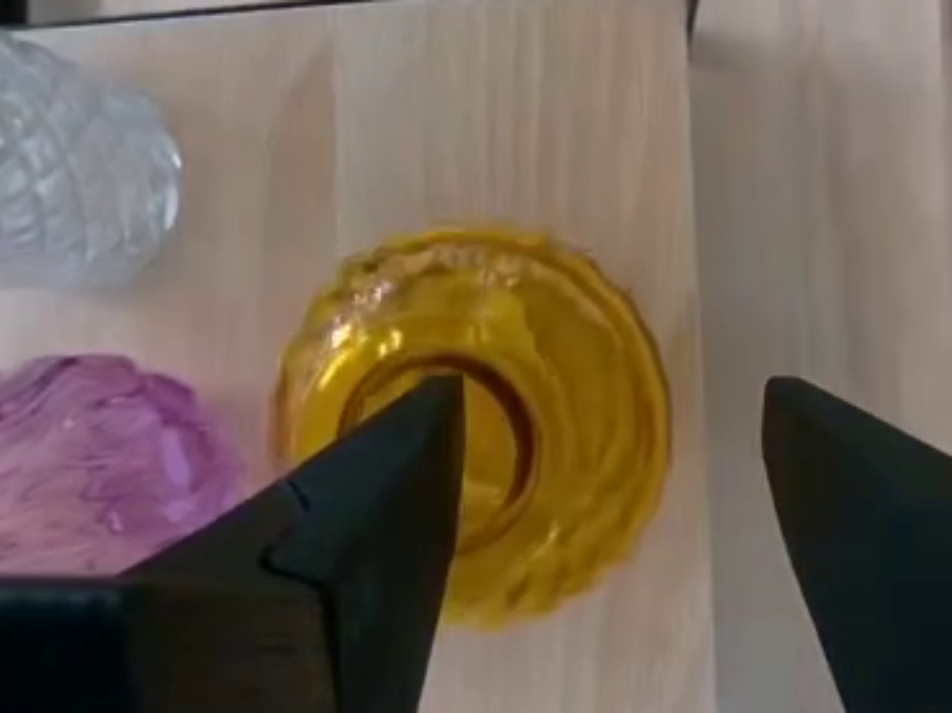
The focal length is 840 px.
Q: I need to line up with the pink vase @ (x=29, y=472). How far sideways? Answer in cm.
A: Probably 10.0 centimeters to the left.
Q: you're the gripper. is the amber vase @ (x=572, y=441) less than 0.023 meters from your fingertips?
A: yes
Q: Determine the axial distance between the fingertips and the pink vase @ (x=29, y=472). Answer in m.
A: Still 0.025 meters.
